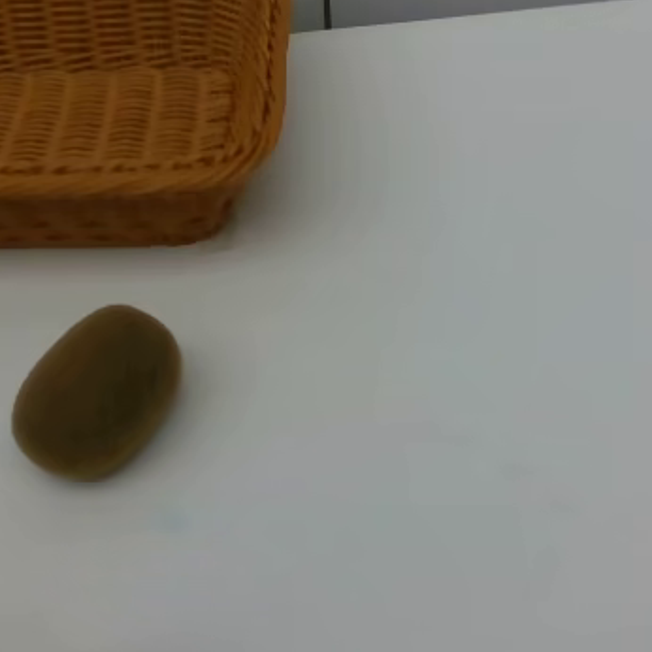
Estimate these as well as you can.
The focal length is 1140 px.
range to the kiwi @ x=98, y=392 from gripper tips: 34.3 cm
